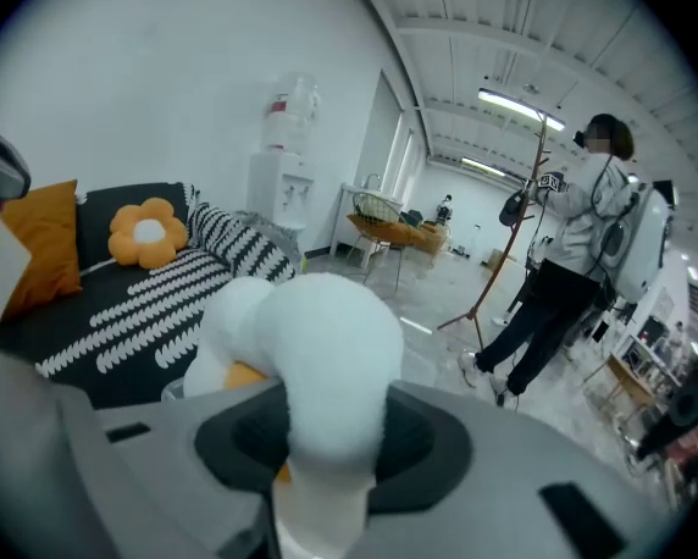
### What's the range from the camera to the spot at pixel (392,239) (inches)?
48.9 in

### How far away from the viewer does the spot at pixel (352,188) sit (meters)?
1.809 m

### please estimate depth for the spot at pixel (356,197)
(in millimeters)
1317 mm

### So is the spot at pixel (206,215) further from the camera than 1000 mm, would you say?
No

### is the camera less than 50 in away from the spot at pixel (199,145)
Yes

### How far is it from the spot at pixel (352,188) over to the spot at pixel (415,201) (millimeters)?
4353 mm

